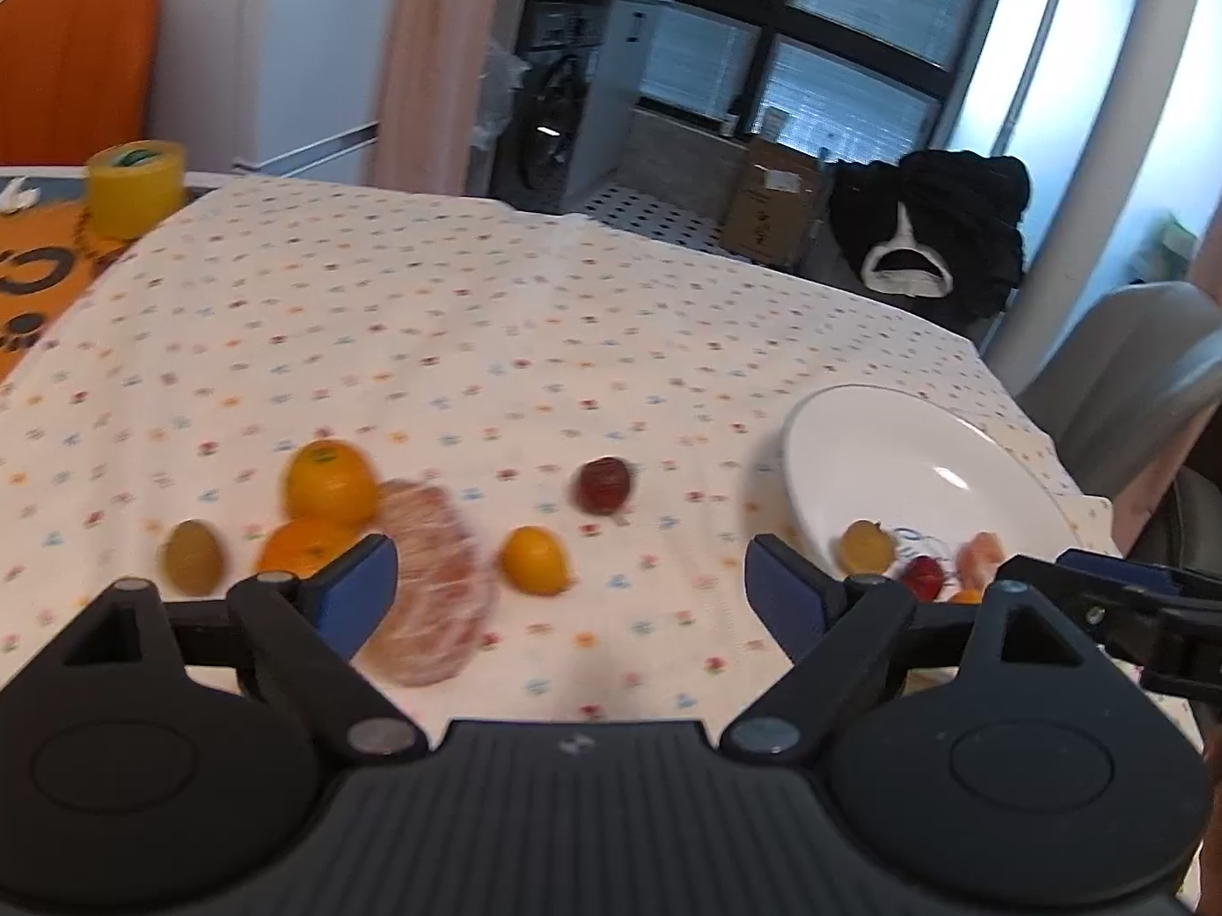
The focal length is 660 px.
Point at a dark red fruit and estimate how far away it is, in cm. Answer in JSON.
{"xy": [603, 482], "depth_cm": 28.5}
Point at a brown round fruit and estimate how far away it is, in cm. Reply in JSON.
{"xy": [192, 557], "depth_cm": 19.9}
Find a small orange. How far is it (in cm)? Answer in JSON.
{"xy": [328, 482], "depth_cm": 23.2}
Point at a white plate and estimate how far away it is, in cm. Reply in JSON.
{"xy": [876, 454], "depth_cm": 35.0}
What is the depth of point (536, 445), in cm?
31.6
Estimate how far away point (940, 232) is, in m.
1.092
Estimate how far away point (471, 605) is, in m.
0.215
